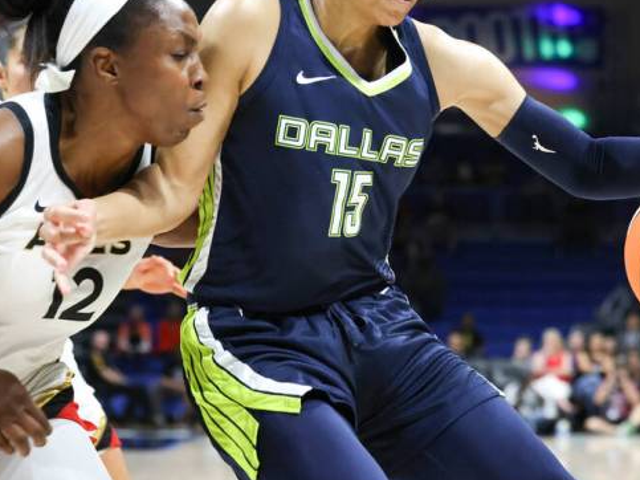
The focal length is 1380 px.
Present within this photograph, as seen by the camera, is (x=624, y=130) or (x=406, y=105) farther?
(x=624, y=130)

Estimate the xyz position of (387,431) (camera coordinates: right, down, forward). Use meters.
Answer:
(0.13, 0.37, 2.68)

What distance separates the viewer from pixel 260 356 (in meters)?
2.57

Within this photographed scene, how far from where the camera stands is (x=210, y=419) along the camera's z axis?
260 cm

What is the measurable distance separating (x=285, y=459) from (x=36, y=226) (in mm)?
592

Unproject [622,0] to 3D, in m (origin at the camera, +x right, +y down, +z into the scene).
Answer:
(3.91, -3.09, 17.64)

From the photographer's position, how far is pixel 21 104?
2.35 m

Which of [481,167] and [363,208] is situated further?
[481,167]

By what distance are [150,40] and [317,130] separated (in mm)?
417

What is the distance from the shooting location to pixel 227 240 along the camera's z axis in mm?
2656

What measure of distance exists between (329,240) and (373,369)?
26cm

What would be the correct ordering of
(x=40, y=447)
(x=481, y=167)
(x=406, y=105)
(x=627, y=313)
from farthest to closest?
(x=481, y=167), (x=627, y=313), (x=406, y=105), (x=40, y=447)

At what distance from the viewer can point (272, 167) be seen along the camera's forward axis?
2.63 metres

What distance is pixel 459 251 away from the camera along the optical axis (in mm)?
17685

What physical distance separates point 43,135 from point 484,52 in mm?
1083

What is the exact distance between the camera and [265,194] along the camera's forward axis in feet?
8.63

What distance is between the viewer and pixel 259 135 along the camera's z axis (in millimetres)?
2640

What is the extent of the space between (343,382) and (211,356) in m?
0.26

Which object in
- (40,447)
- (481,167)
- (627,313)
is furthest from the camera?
(481,167)

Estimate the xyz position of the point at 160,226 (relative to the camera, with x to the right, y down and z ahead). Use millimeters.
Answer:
(-285, -25, 2472)

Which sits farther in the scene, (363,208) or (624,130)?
(624,130)

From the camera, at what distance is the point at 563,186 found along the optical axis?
310cm

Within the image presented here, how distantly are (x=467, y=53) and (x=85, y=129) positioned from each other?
929mm
